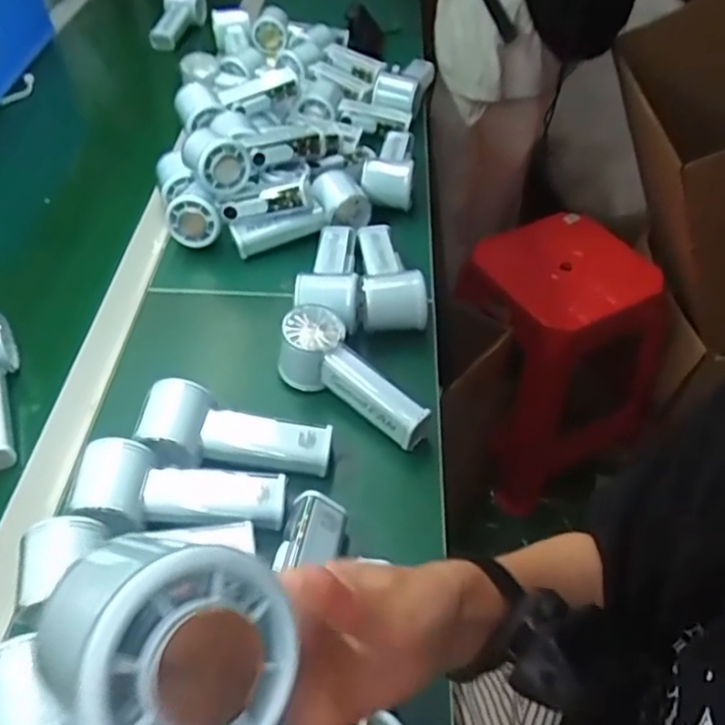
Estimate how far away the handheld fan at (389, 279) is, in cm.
66.3
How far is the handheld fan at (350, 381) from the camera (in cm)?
56.3
